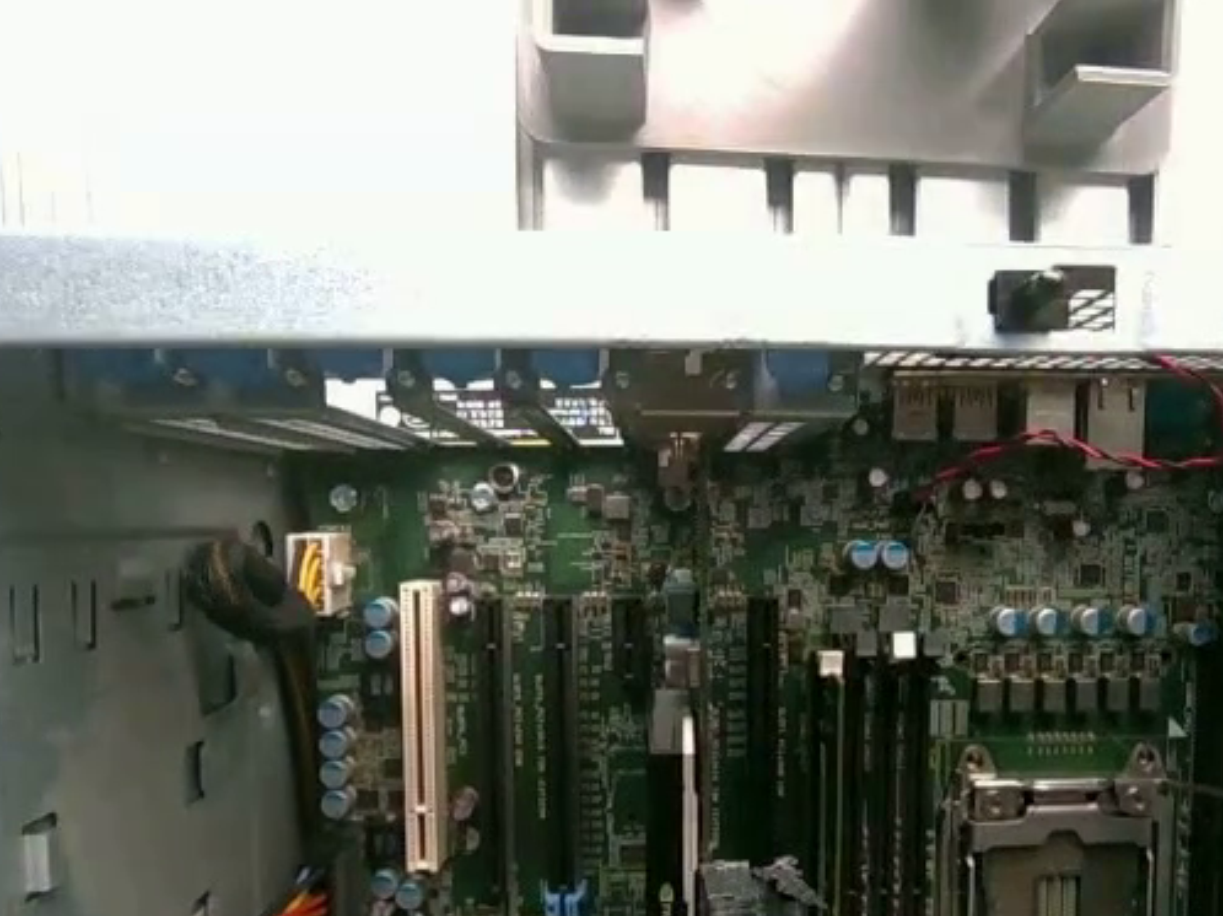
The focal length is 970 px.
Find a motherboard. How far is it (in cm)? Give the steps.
Location: (865, 669)
Edge pixels: (323, 705), (1193, 700)
Apparent size = √((1193 − 323)² + (705 − 700)²) = 870 px
Real size ≈ 27.0 cm
Depth = focal length × real size ÷ apparent size = 970 × 27.0 ÷ 870 = 30.1 cm
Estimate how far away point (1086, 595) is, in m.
0.303
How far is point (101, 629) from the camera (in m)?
0.195
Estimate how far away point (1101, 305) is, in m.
0.147
